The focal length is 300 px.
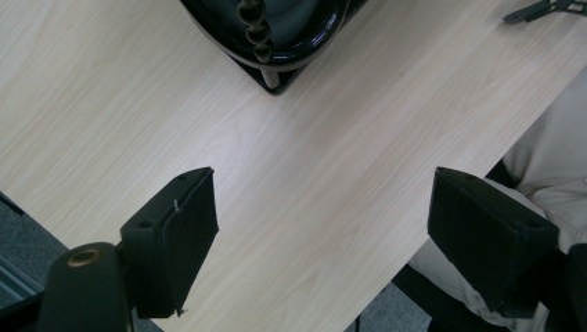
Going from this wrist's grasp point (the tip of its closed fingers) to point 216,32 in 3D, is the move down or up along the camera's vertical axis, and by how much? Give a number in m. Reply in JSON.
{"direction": "up", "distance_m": 0.106}

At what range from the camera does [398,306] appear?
3.228 ft

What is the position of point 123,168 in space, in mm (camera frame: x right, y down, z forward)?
(-196, 2, 344)

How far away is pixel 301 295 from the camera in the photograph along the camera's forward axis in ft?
1.159

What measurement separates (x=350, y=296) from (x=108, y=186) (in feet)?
1.018

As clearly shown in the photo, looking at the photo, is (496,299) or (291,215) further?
(291,215)

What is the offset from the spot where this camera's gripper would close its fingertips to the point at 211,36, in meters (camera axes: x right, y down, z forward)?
(-0.071, -0.103, 0.108)

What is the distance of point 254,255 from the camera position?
351 millimetres

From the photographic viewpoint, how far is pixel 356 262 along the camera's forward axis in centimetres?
35.1

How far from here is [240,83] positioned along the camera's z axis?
34.1 cm

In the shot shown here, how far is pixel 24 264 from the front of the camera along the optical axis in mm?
1003

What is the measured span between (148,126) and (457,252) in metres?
0.341

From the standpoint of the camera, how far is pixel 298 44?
0.239m

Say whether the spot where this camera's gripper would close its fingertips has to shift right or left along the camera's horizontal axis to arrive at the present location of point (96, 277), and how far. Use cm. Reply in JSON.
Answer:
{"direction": "left", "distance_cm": 4.6}

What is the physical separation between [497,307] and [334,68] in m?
0.307

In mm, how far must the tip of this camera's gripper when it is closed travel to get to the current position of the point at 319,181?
235

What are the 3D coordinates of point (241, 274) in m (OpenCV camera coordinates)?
(-0.061, 0.127, 0.352)

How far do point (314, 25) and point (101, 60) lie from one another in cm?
25.4

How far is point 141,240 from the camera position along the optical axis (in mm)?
63

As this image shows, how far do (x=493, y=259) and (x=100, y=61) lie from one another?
1.320ft

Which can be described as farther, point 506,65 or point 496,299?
point 506,65

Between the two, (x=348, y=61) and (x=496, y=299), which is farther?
(x=348, y=61)

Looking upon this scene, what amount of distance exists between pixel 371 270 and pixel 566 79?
314mm

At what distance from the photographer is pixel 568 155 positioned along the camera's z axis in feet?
1.434

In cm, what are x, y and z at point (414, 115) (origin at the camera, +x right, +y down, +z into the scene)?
(13.8, -5.8, 34.4)
